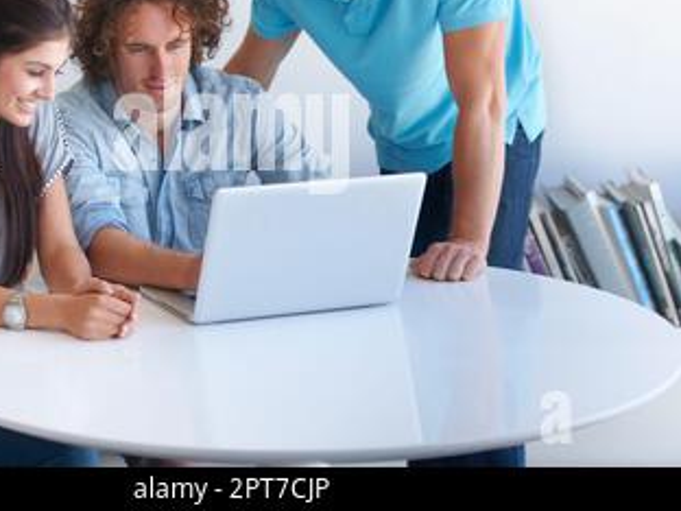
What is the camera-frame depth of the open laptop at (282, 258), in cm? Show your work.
Edges: (141, 290), (407, 269)
Physical size parallel to the image plane ≈ 33.7 cm
Size in the image = √((407 - 141)² + (290 - 269)²) = 267 px
Focal length ≈ 1590 px
Distance from the camera = focal length × physical size / size in the image = 1590 × 33.7 / 267 = 200.7 cm
